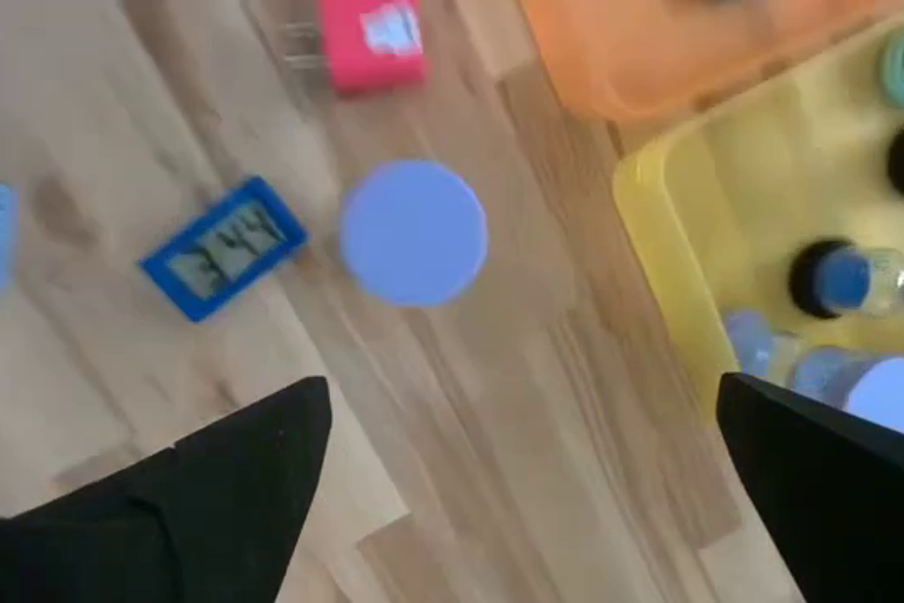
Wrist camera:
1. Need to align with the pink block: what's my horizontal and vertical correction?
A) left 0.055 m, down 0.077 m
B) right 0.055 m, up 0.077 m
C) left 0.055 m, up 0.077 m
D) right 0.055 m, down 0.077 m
C
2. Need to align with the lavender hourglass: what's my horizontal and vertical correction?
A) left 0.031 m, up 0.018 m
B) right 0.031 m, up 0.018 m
A
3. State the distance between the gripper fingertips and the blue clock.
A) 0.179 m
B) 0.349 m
A
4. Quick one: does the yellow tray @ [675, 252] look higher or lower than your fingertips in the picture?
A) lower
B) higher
B
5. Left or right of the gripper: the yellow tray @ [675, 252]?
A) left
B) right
B
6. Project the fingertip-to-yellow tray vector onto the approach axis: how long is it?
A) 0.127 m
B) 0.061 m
A
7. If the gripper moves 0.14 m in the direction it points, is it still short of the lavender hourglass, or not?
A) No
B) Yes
A
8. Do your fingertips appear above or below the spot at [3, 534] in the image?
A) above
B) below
A
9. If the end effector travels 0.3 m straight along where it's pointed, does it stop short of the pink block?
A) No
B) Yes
A
